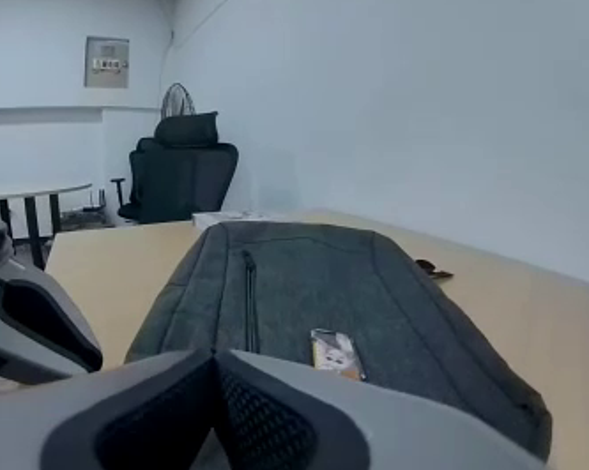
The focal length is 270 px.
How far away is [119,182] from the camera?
2.046 metres

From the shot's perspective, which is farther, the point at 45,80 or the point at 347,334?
the point at 45,80

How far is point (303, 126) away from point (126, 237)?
3.058 ft

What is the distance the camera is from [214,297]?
26.8 centimetres

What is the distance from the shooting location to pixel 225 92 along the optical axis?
159.6 cm

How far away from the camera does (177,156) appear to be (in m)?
1.088

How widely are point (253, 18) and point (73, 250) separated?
1565 mm

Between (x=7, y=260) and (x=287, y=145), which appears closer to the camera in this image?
(x=7, y=260)

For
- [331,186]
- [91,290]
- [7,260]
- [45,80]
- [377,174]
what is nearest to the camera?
[7,260]

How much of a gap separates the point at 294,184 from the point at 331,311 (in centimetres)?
105.5

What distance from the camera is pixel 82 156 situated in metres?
1.965

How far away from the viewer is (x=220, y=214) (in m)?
0.712

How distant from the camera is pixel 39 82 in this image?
1.461 metres

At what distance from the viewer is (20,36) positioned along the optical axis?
1171 mm

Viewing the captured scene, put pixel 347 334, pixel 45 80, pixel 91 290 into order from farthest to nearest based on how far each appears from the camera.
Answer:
pixel 45 80 → pixel 91 290 → pixel 347 334

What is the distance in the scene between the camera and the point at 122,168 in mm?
2277

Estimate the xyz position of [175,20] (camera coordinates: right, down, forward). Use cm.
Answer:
(-105.7, -218.3, 202.4)

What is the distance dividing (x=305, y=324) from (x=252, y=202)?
135.2 cm

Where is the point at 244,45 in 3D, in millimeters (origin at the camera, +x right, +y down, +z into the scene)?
(-239, -1145, 1378)

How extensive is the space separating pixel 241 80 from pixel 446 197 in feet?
4.252

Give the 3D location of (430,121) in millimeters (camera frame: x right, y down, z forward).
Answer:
(440, -343, 801)

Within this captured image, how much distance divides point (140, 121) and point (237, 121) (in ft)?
4.881
